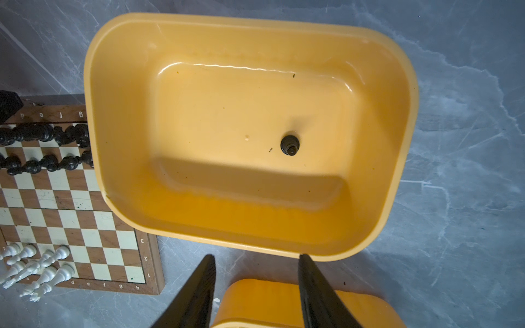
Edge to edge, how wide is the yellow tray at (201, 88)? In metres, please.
Roughly 0.163 m.
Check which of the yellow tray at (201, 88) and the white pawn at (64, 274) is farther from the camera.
That would be the white pawn.
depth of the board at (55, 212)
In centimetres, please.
Roughly 24.0 cm from the viewpoint.
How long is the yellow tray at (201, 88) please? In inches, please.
It's about 9.6 in long.
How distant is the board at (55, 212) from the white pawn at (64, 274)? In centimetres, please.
Close to 8.3 cm.
